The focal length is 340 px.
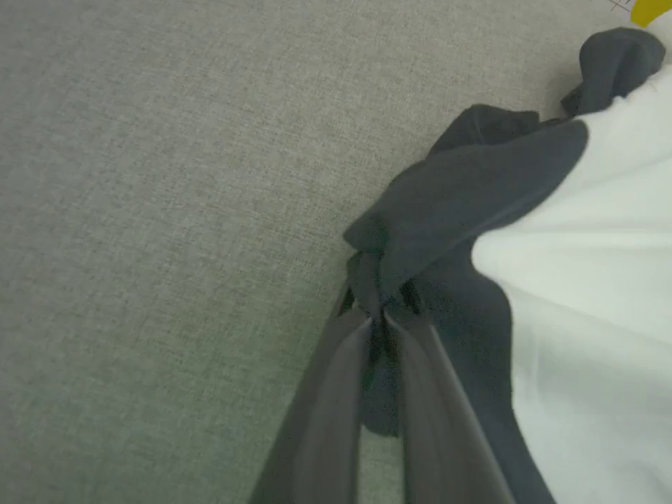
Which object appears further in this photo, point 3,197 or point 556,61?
point 556,61

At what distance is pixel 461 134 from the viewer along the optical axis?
6.54 inches

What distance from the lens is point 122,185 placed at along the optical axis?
145 millimetres

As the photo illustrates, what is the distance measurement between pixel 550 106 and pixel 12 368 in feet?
0.901

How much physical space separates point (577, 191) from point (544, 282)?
5.7 cm

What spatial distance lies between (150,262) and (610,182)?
227mm

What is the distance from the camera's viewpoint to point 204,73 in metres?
0.167

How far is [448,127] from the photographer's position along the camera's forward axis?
17.0 cm

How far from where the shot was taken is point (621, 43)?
183mm

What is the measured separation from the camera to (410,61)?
0.186 meters

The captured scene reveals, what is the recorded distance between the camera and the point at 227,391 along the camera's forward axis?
0.125 meters

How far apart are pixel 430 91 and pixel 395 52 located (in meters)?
0.032

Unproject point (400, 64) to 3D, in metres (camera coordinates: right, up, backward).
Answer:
(0.035, 0.104, -0.184)

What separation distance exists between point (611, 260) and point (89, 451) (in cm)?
23.7

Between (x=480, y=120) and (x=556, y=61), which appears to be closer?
(x=480, y=120)

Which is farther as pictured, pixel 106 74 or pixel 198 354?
pixel 106 74

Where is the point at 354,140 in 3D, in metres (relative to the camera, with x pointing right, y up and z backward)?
(0.009, 0.054, -0.163)

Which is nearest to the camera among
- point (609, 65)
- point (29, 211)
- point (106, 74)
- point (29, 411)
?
point (29, 411)

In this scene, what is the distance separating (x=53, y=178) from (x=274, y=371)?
11.7cm

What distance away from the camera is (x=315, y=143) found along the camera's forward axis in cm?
16.0

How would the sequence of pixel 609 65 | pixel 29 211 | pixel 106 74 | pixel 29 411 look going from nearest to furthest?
pixel 29 411
pixel 29 211
pixel 106 74
pixel 609 65

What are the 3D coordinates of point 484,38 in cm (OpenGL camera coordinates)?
(9.2, 13.4, -20.2)

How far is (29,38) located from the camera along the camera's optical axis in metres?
0.163
